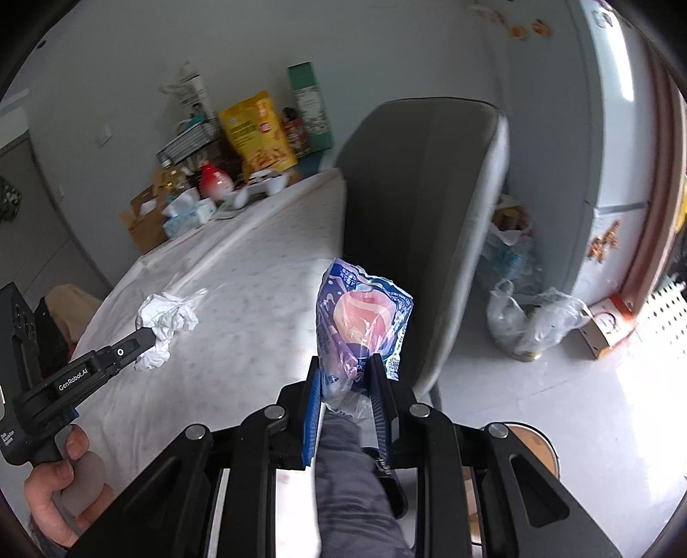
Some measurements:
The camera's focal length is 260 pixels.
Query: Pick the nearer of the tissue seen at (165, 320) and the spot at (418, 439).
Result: The spot at (418, 439) is closest.
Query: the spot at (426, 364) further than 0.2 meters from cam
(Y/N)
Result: Y.
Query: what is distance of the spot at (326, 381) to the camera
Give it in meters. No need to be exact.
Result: I'd estimate 0.12 meters.
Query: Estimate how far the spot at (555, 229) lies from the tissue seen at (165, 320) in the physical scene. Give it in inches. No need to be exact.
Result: Just about 42 inches.
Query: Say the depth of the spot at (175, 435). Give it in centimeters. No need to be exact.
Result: That's 20 centimeters.
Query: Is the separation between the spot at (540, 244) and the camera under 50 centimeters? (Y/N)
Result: N.
